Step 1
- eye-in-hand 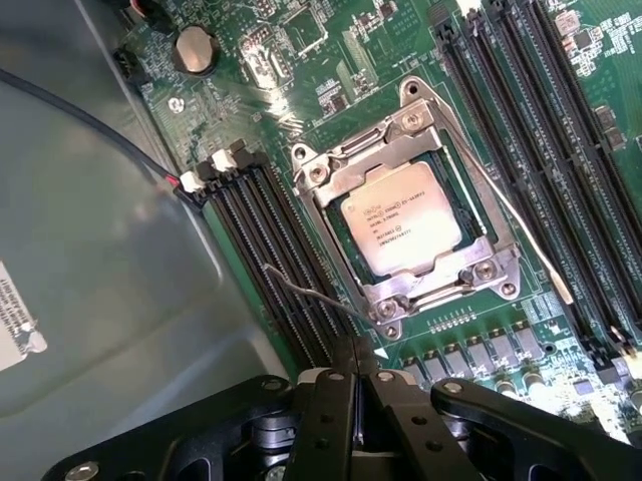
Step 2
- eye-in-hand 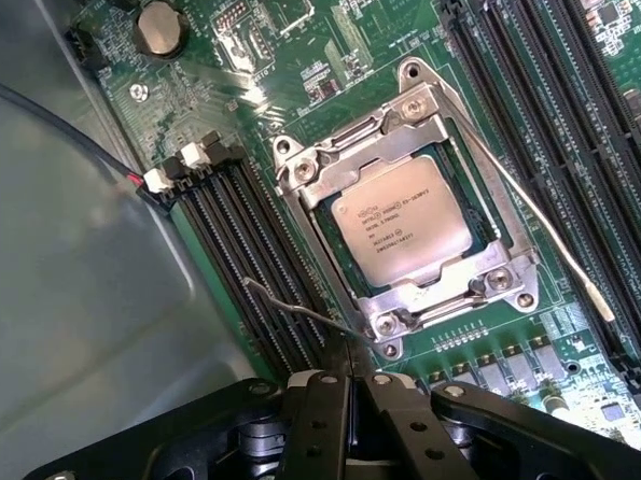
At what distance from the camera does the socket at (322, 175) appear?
16.3cm.
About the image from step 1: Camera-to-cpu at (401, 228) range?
17.1cm.
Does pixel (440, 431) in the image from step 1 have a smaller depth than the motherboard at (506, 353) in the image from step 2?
Yes.
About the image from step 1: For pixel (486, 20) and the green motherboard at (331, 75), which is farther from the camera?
The green motherboard at (331, 75).
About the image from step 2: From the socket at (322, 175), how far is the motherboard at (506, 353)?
9.9cm.
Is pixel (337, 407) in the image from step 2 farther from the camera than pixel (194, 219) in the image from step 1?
No.
